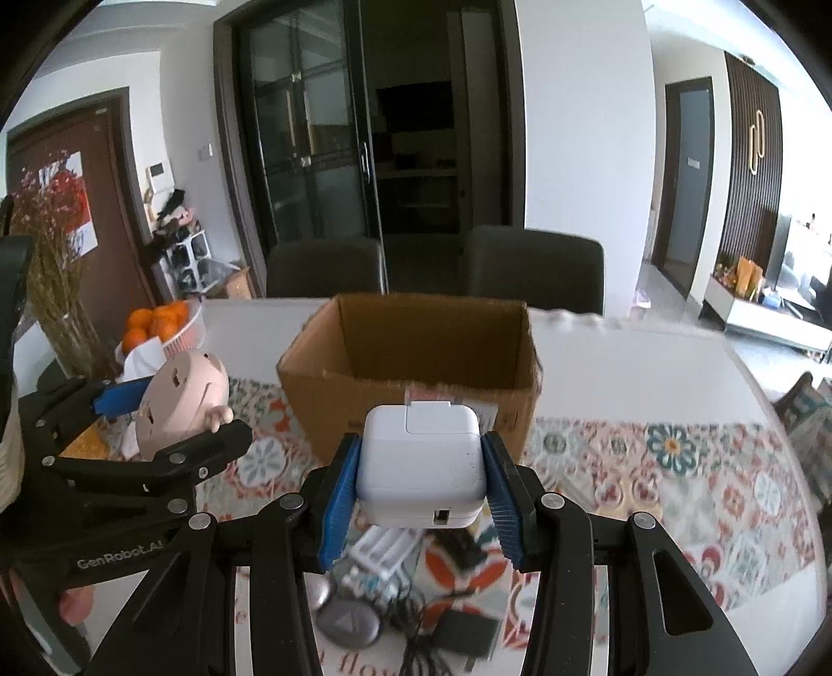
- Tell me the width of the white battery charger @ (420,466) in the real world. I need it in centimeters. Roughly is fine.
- roughly 4 cm
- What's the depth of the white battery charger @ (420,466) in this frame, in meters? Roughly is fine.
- It's roughly 0.10 m from the lens.
